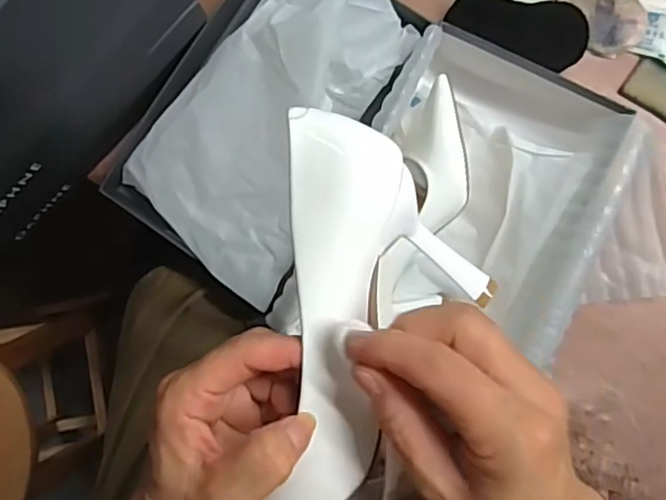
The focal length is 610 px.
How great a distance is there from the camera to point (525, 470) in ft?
0.798

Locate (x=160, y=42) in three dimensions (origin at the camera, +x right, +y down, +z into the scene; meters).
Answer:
(-0.150, -0.180, 0.506)

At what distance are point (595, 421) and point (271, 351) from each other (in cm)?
41.2

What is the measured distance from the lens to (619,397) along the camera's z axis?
23.25 inches

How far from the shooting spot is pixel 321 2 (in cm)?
46.4

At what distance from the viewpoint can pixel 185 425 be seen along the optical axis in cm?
28.3

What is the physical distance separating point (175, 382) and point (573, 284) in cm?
32.5

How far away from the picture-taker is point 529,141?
1.768ft

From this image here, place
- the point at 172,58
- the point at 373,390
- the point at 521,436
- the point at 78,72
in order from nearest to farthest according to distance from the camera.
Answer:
the point at 521,436, the point at 373,390, the point at 78,72, the point at 172,58

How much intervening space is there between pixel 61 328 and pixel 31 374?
37.0cm

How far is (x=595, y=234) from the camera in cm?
48.5

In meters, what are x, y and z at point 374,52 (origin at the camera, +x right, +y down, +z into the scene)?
(0.035, -0.168, 0.505)

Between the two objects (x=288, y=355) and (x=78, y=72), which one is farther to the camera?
(x=78, y=72)

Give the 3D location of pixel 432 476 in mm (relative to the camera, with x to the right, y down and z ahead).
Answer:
(39, 89, 264)

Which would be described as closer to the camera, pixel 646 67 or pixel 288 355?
pixel 288 355

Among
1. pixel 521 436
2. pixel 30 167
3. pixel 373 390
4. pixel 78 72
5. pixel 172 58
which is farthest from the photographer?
pixel 172 58

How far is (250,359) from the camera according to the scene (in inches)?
11.24

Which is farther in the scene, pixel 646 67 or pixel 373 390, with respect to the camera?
pixel 646 67

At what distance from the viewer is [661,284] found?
0.562 m

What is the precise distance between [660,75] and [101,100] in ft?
1.681

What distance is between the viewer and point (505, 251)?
54.3 cm

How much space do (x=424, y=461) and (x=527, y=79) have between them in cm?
40.0

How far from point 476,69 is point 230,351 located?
390 mm
